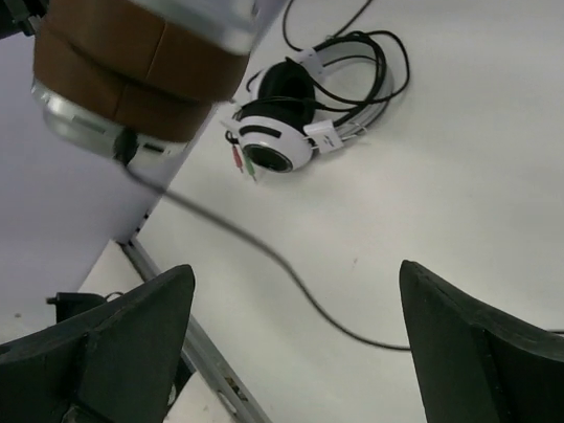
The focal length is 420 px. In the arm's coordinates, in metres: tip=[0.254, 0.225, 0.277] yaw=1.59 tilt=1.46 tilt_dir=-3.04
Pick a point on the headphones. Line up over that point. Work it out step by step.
Headphones: at (277, 133)
Where the gripper would land: (490, 379)
Error right in the picture ≈ -0.153 m
Error up in the picture ≈ 0.273 m
Picture right, in the arm's axes = (cos(yaw), sin(yaw)) = (cos(1.59), sin(1.59)) = (-0.019, 1.000)
Picture up, in the arm's axes = (-sin(yaw), cos(yaw)) = (-1.000, -0.019)
Move = error right × picture right + error up × picture up = -0.153 × (-0.019, 1.000) + 0.273 × (-1.000, -0.019) = (-0.270, -0.158) m
New position = tip + move = (0.254, 0.225) + (-0.270, -0.158) = (-0.016, 0.067) m
Distance to move = √((-0.270)² + (-0.158)²) = 0.313 m
Lined up already (within 0.02 m)? 0.313 ≥ 0.02, so no
